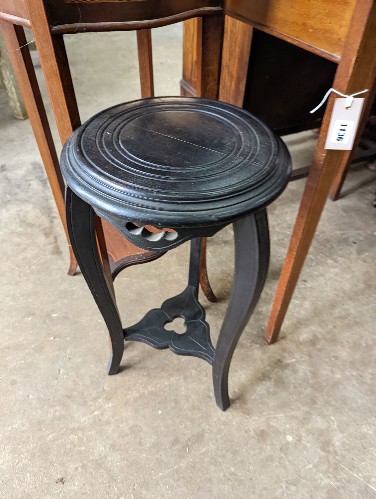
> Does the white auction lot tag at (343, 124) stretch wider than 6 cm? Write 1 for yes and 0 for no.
0
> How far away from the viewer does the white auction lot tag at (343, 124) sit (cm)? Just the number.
70.6
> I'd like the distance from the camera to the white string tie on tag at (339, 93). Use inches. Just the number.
26.8
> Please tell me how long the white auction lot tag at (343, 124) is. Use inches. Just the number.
2.9
